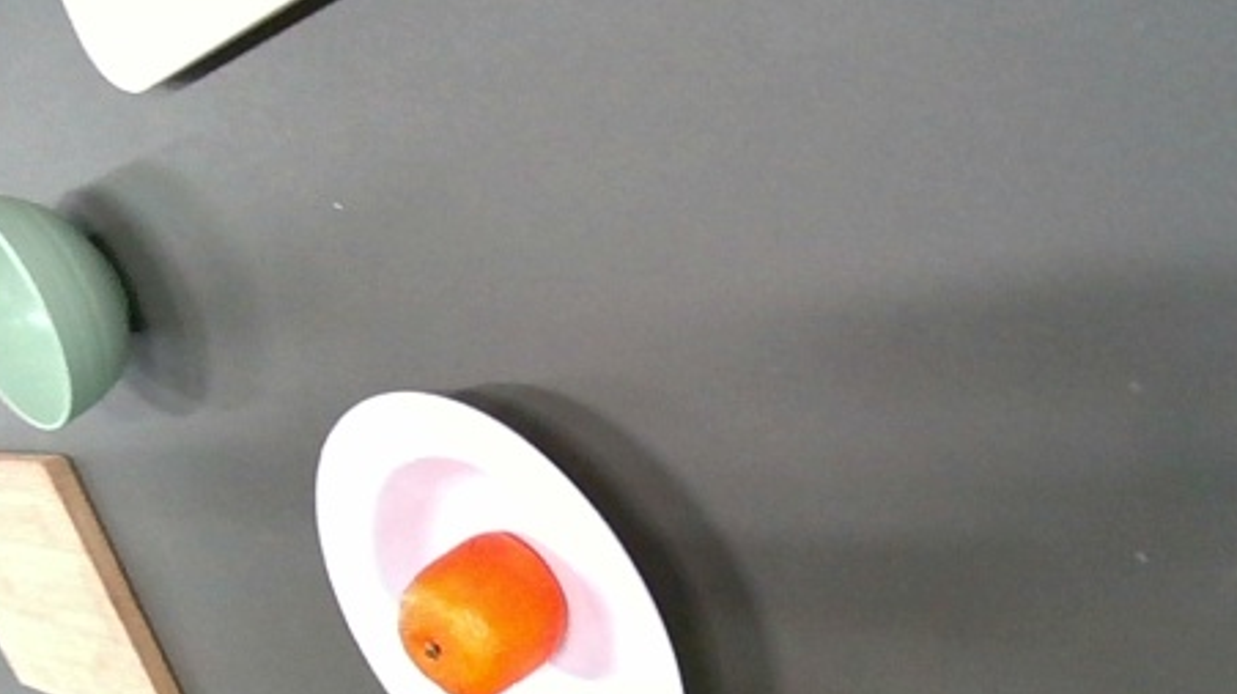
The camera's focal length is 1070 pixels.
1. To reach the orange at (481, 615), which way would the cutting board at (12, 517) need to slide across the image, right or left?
right
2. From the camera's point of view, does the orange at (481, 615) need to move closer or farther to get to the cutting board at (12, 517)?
farther
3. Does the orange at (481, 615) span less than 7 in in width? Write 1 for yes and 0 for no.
1
